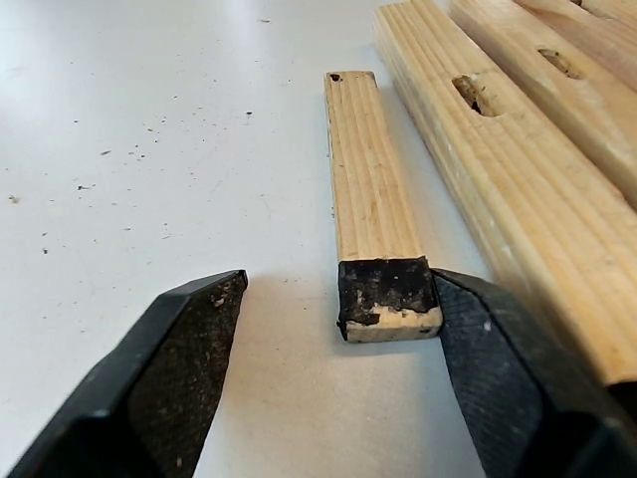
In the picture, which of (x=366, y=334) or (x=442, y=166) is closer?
(x=366, y=334)

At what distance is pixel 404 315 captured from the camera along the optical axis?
0.09 m

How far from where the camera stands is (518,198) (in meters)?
0.09

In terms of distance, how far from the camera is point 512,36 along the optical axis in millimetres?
146

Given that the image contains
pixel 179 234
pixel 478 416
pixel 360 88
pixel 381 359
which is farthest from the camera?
pixel 360 88

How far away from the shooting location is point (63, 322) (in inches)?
3.74

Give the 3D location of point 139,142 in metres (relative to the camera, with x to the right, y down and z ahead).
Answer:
(-0.088, -0.054, 0.140)

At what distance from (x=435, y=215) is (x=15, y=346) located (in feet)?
0.48

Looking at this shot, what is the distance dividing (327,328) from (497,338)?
0.159 ft

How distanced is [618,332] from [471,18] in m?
0.17

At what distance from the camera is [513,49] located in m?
0.14

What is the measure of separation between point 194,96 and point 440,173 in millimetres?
130

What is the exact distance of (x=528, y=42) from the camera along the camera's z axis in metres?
0.14

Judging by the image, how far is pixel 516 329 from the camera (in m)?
0.06

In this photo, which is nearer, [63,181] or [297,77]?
[63,181]

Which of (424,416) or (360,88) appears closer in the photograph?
(424,416)

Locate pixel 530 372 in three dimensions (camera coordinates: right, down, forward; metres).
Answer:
(0.036, 0.020, 0.054)

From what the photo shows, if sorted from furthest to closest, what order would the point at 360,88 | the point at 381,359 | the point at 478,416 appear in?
the point at 360,88, the point at 381,359, the point at 478,416

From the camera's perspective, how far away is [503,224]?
0.291 feet

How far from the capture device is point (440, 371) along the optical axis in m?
0.09

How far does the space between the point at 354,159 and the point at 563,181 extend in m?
0.07

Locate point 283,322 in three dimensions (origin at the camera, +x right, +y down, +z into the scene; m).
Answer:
(-0.015, 0.020, 0.096)

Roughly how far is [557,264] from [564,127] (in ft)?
0.22
